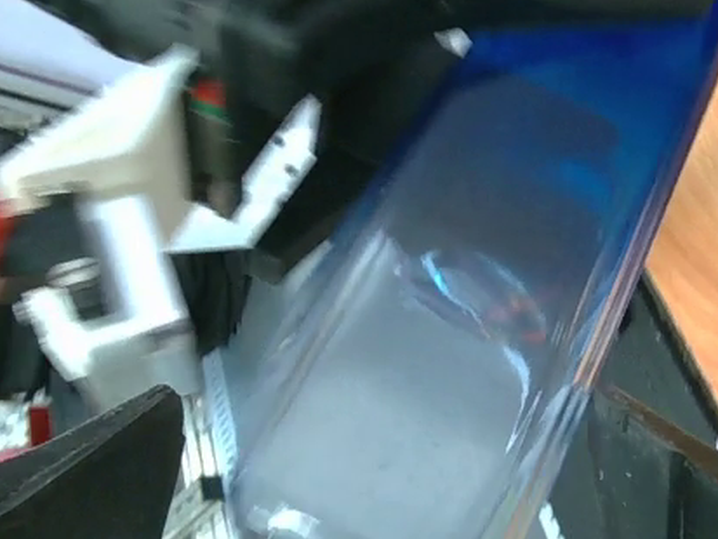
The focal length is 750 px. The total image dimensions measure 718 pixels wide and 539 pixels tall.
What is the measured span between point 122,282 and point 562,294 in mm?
89

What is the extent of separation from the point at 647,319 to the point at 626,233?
0.292 m

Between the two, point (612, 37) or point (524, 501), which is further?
point (612, 37)

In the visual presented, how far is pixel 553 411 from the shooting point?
14.3cm

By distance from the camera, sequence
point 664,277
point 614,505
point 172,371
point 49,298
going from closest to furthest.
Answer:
point 614,505, point 49,298, point 172,371, point 664,277

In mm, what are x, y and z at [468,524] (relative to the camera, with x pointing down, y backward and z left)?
(49, -142, -21)

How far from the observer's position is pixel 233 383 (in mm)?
798

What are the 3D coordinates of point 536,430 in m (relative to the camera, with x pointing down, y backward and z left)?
(0.031, -0.142, -0.035)

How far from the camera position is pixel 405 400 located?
0.480 feet

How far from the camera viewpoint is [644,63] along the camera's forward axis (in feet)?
0.568

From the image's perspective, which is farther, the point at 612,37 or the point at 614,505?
the point at 612,37

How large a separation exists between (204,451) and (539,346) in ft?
2.393

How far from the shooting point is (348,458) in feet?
0.485

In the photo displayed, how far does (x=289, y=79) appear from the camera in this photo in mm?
148

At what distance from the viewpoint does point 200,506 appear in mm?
799

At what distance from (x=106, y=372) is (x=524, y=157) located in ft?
0.329

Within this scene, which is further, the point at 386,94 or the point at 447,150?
the point at 386,94

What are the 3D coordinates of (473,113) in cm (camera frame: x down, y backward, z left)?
(-3.5, -16.9, -2.6)

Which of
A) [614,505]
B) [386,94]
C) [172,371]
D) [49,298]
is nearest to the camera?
[614,505]

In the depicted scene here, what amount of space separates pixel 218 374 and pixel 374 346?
69.7 cm

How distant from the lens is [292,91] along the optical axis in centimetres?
15.2

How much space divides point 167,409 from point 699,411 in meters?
0.332

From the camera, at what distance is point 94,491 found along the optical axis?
11.0cm
